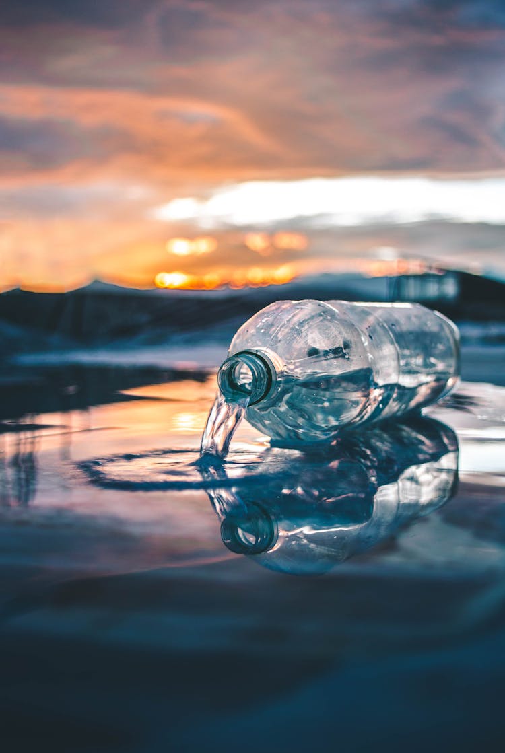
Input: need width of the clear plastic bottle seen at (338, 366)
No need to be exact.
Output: I'd say 61 mm.
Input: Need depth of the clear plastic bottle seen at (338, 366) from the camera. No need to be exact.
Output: The depth is 549 mm.
